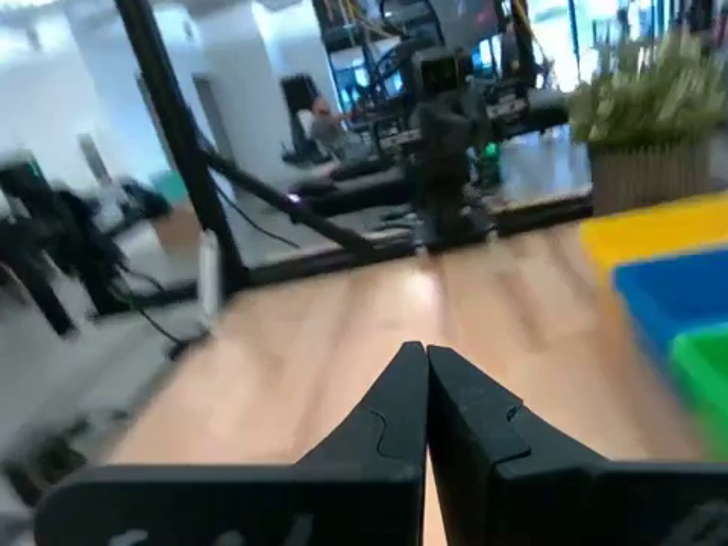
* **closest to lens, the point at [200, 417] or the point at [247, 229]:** The point at [200, 417].
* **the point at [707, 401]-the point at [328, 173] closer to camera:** The point at [707, 401].
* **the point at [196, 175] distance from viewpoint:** 75.5 cm.
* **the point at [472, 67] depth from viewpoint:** 58.5 cm.
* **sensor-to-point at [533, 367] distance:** 41.0 cm.
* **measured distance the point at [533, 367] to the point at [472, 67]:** 37.1 cm.
